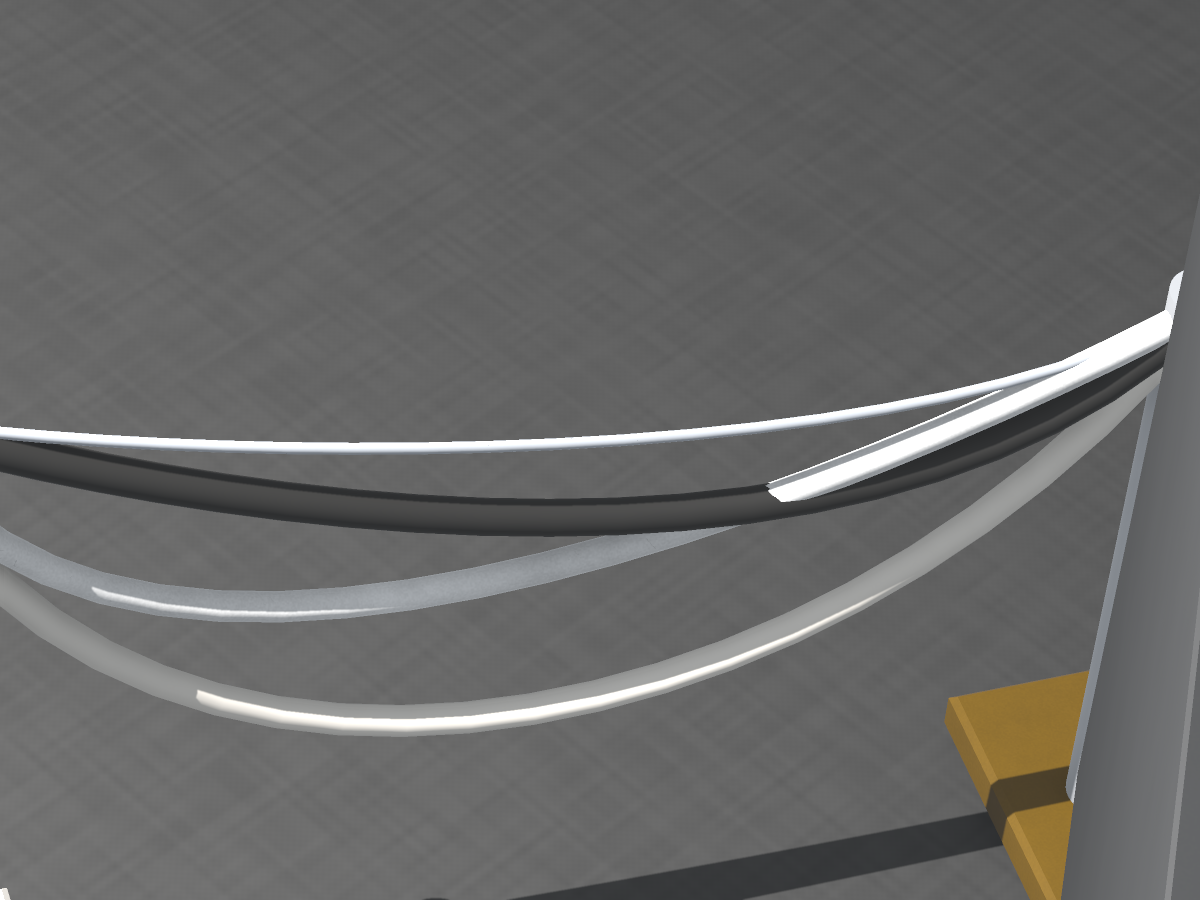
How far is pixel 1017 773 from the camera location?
4.799 feet

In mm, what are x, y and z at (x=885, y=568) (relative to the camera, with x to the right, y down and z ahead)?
(79, 33, 1355)

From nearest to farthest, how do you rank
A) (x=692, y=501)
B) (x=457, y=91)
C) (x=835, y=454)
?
(x=692, y=501) < (x=835, y=454) < (x=457, y=91)

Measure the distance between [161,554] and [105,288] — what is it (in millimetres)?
121

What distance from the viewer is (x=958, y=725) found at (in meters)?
1.481

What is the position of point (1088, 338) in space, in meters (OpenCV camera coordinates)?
(0.161, -0.037, 1.620)

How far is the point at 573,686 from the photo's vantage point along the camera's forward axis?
135.2cm

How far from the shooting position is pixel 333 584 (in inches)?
59.77

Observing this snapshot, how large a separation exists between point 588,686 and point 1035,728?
183mm

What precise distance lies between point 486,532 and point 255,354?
0.316 metres

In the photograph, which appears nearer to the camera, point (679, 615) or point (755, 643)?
point (755, 643)

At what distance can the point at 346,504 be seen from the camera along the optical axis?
1.265m

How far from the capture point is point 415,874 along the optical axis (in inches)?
56.63

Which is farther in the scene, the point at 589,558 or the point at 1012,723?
the point at 1012,723

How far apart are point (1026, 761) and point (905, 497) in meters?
0.127

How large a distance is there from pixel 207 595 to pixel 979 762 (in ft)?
0.965

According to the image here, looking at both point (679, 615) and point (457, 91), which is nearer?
point (679, 615)

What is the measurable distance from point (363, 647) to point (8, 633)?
10.8 cm

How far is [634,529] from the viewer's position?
1.303m

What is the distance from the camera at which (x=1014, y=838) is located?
1449 mm

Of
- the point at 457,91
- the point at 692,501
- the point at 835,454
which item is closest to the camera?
the point at 692,501

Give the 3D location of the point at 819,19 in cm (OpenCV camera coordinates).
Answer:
(7.7, -15.2, 172.6)

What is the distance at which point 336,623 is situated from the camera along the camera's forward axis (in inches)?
59.32
